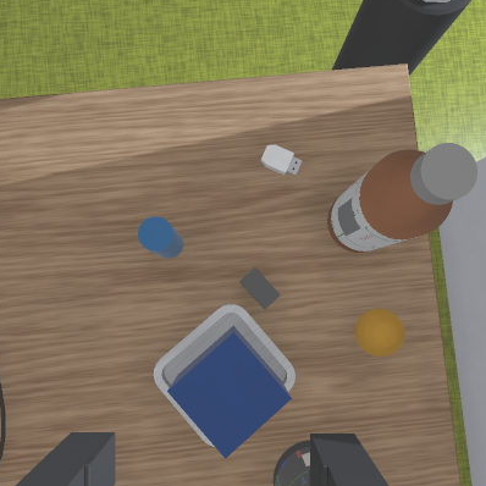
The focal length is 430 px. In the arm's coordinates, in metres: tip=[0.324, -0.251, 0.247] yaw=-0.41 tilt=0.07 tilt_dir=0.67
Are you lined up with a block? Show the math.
Block: pixel (228, 392)
Going straight down, the gripper lands at: (223, 366)
Error right in the image ≈ 0.005 m
Error up in the image ≈ -0.019 m
Image right, in the arm's axes = (cos(yaw), sin(yaw)) = (cos(-0.41), sin(-0.41)) = (0.917, -0.399)
Image up, in the arm's axes = (-sin(yaw), cos(yaw)) = (0.399, 0.917)
Move = error right · image right + error up · image up = 0.005 · (0.917, -0.399) + (-0.019) · (0.399, 0.917) = (-0.003, -0.019) m
Target = tip + move = (0.324, -0.251) + (-0.003, -0.019) = (0.321, -0.270) m
Length of the move = √((-0.003)² + (-0.019)²) = 0.019 m
Lined up (within 0.02 m)? 0.019 < 0.02, so yes
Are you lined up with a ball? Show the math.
Ball: pixel (379, 332)
Going straight down, the gripper lands at: (223, 366)
Error right in the image ≈ 0.123 m
Error up in the image ≈ 0.022 m
Image right, in the arm's axes = (cos(yaw), sin(yaw)) = (cos(-0.41), sin(-0.41)) = (0.917, -0.399)
Image up, in the arm's axes = (-sin(yaw), cos(yaw)) = (0.399, 0.917)
Move = error right · image right + error up · image up = 0.123 · (0.917, -0.399) + 0.022 · (0.399, 0.917) = (0.122, -0.029) m
Target = tip + move = (0.324, -0.251) + (0.122, -0.029) = (0.446, -0.280) m
Length of the move = √(0.122² + (-0.029)²) = 0.125 m
Lined up (within 0.02 m)? 0.125 ≥ 0.02, so no
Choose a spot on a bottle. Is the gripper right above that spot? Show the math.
Bottle: pixel (402, 197)
Going straight down, the gripper lands at: (223, 366)
Error right in the image ≈ 0.104 m
Error up in the image ≈ 0.107 m
Image right, in the arm's axes = (cos(yaw), sin(yaw)) = (cos(-0.41), sin(-0.41)) = (0.917, -0.399)
Image up, in the arm's axes = (-sin(yaw), cos(yaw)) = (0.399, 0.917)
Move = error right · image right + error up · image up = 0.104 · (0.917, -0.399) + 0.107 · (0.399, 0.917) = (0.138, 0.057) m
Target = tip + move = (0.324, -0.251) + (0.138, 0.057) = (0.462, -0.194) m
Length of the move = √(0.138² + 0.057²) = 0.149 m
Lined up (within 0.02 m)? 0.149 ≥ 0.02, so no
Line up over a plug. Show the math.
Plug: pixel (280, 160)
Going straight down, the gripper lands at: (223, 366)
Error right in the image ≈ 0.048 m
Error up in the image ≈ 0.167 m
Image right, in the arm's axes = (cos(yaw), sin(yaw)) = (cos(-0.41), sin(-0.41)) = (0.917, -0.399)
Image up, in the arm's axes = (-sin(yaw), cos(yaw)) = (0.399, 0.917)
Move = error right · image right + error up · image up = 0.048 · (0.917, -0.399) + 0.167 · (0.399, 0.917) = (0.111, 0.134) m
Target = tip + move = (0.324, -0.251) + (0.111, 0.134) = (0.435, -0.117) m
Length of the move = √(0.111² + 0.134²) = 0.174 m
Lined up to begin with (within 0.02 m)? 0.174 ≥ 0.02, so no
